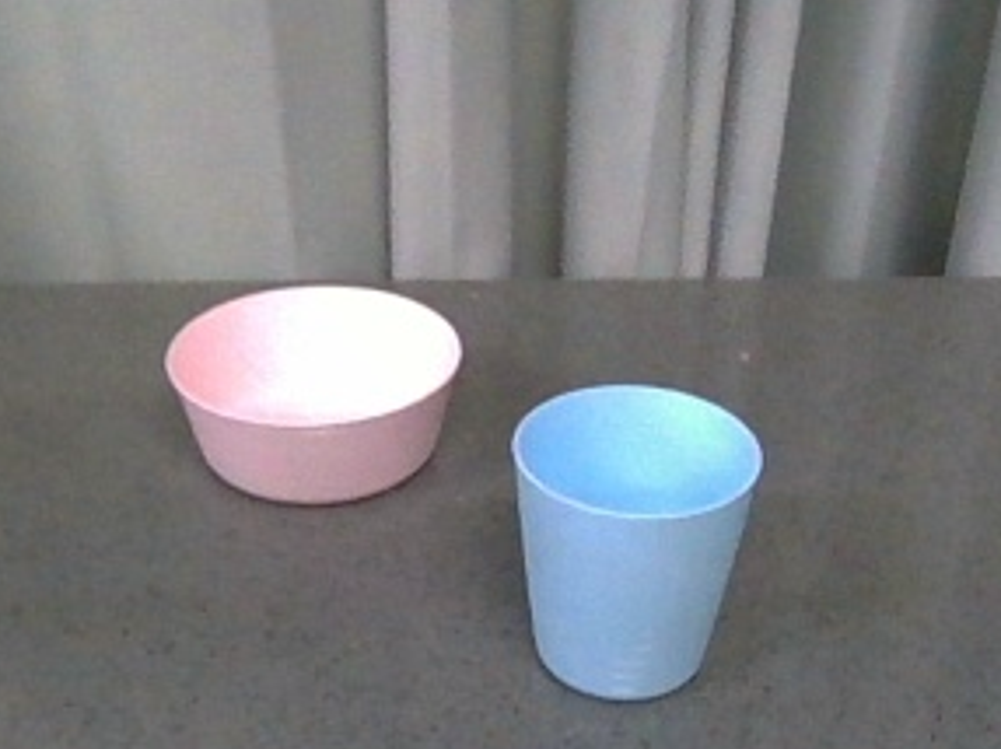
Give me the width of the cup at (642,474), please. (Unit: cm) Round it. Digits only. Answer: 7
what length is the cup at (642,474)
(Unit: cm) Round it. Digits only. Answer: 10
